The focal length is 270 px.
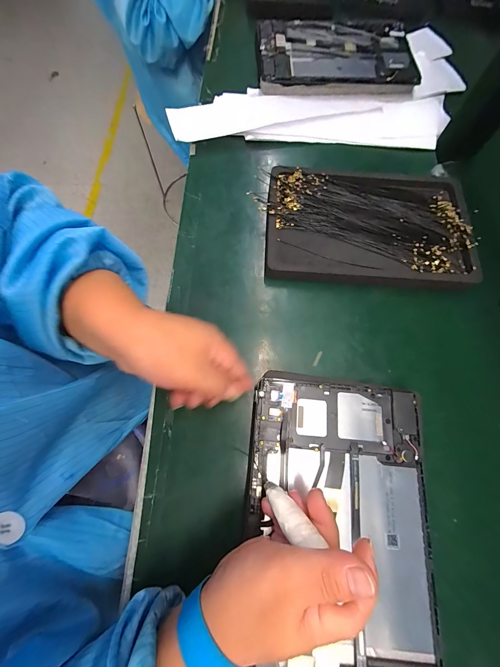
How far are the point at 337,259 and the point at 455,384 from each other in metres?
0.190

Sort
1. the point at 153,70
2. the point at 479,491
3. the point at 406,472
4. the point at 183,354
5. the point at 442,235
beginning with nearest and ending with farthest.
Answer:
the point at 183,354 → the point at 406,472 → the point at 479,491 → the point at 442,235 → the point at 153,70

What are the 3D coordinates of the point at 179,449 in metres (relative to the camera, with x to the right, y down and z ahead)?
(-0.070, 0.114, 0.265)

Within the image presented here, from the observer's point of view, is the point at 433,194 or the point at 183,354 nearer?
the point at 183,354

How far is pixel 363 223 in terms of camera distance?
1.084 feet

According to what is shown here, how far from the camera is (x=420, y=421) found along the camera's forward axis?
250 millimetres

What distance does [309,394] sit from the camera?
0.257 m

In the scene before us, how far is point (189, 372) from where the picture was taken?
20.7cm

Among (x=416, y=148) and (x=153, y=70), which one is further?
(x=153, y=70)

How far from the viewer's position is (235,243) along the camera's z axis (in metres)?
0.337

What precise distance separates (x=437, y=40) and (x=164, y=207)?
3.647 feet

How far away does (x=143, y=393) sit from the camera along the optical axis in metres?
0.335

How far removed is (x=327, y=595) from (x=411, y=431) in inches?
6.10

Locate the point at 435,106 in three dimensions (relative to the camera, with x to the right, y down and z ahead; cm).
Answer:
(27.7, -33.8, 40.0)

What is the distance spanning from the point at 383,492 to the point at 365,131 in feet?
1.499

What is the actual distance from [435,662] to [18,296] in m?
0.392

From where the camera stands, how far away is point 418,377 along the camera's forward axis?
0.293m

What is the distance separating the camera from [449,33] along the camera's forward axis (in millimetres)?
458

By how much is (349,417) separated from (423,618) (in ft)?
0.493

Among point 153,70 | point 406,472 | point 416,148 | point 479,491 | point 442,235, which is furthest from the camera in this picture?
point 153,70

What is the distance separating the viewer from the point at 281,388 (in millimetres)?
257

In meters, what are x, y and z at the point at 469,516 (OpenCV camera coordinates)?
(0.211, 0.176, 0.258)

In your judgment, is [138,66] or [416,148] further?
[138,66]
